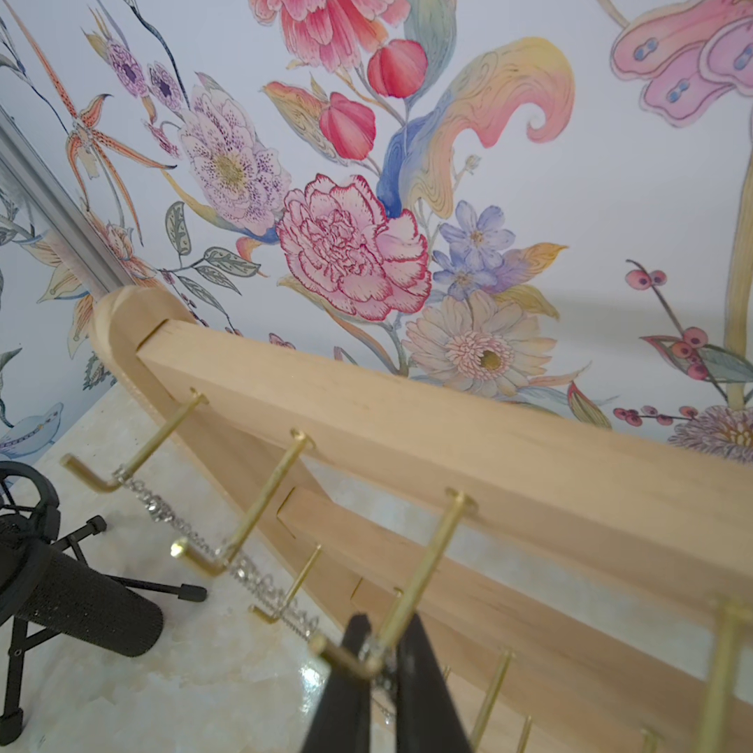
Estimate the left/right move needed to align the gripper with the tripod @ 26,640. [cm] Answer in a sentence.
With respect to the gripper tips, the lateral displacement of the tripod @ 26,640 is 27.7 centimetres left.

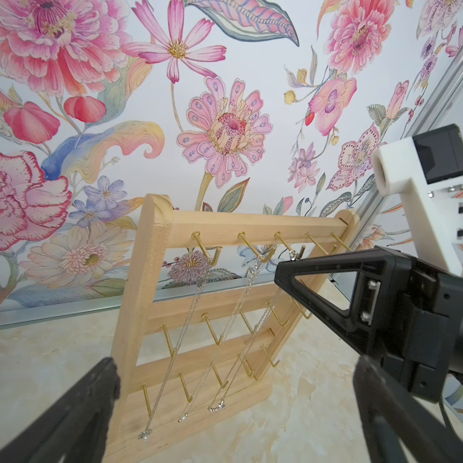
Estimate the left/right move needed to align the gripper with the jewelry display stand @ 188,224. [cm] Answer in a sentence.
With respect to the gripper tips, the lateral displacement of the jewelry display stand @ 188,224 is 3.3 centimetres left.

